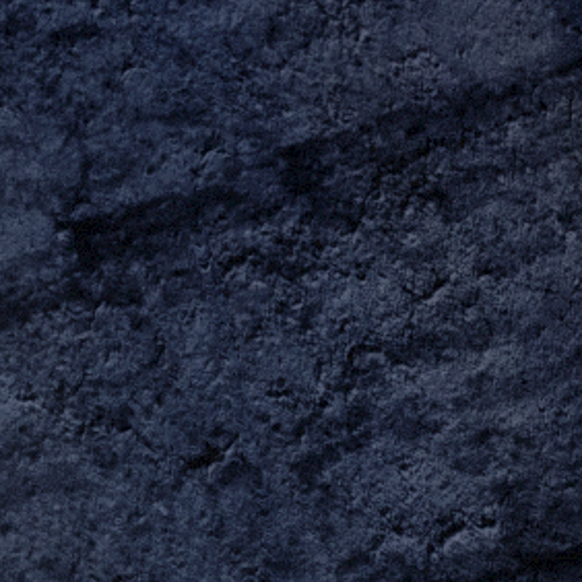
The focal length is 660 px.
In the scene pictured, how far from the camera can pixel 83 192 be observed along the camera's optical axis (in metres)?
1.51

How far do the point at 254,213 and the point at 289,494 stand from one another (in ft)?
2.02

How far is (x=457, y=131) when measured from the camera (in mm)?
1492

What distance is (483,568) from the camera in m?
1.42

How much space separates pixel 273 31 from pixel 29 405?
104cm

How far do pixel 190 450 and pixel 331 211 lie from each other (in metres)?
0.61

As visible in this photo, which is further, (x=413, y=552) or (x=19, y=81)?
(x=19, y=81)

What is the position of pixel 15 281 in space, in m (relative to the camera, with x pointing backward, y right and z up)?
(-1.50, -0.65, 0.02)

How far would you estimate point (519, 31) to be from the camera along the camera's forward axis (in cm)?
150

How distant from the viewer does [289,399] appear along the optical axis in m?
1.46

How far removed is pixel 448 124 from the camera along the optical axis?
149cm

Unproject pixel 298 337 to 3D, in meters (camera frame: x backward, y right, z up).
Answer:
(-1.47, 0.01, -0.10)

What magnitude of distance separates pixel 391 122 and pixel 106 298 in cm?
76

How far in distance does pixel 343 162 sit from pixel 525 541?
0.87 m

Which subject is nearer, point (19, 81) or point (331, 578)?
point (331, 578)

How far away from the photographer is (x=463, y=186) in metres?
1.48

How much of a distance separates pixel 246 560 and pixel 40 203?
928mm

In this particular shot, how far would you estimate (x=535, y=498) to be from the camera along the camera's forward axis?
1431 mm

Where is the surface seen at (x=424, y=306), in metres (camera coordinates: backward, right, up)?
(-1.47, 0.28, -0.03)

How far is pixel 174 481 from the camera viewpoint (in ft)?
4.76
